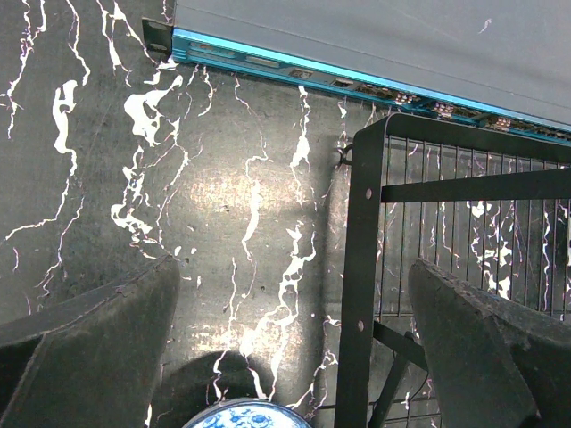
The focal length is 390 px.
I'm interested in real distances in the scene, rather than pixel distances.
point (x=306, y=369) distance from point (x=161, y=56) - 27.5 cm
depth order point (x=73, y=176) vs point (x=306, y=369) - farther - point (x=306, y=369)
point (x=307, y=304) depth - 32.1 cm
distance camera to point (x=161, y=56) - 29.6 cm
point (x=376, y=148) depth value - 27.5 cm
